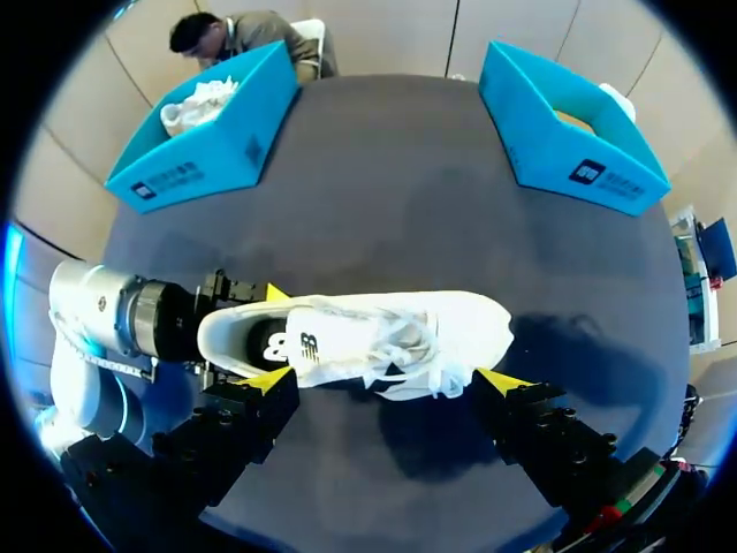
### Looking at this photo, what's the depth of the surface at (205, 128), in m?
I'd say 0.188m.

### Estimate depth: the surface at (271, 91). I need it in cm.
About 28.7cm.

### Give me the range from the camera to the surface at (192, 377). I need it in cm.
24.7cm from the camera.

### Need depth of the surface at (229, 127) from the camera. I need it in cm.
Somewhere near 21.7cm.

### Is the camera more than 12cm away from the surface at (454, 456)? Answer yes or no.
Yes.

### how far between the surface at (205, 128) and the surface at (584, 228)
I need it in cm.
Looks like 57.2cm.

